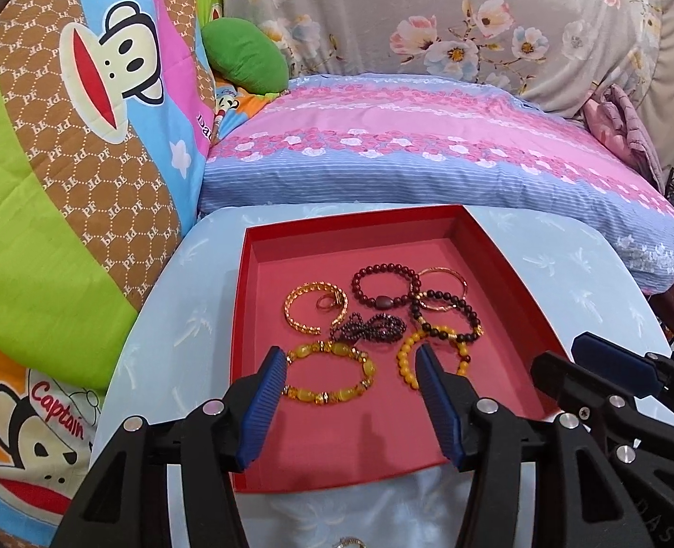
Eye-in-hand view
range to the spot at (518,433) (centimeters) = 5.9
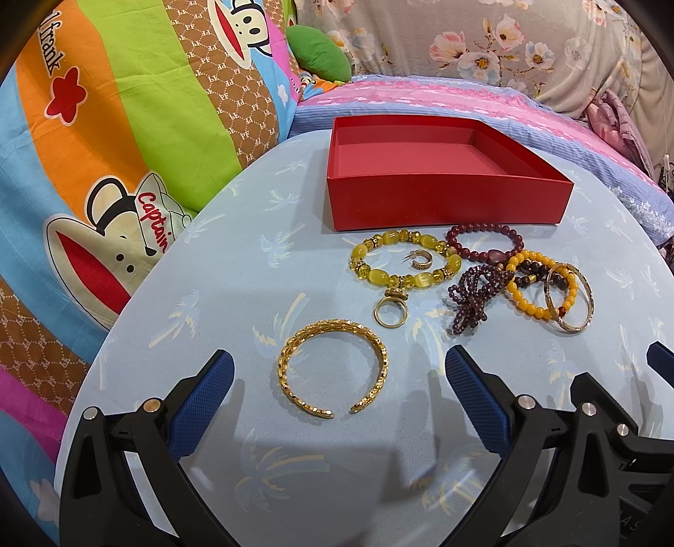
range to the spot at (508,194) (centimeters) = 17.7
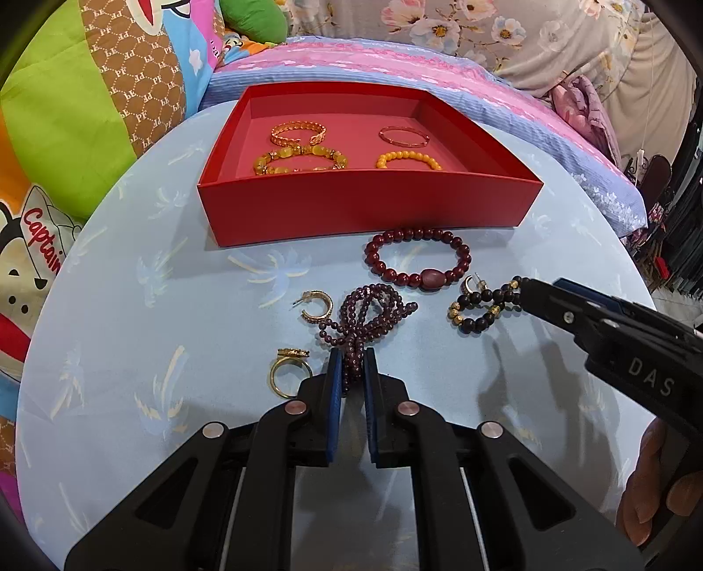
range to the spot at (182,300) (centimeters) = 13.5
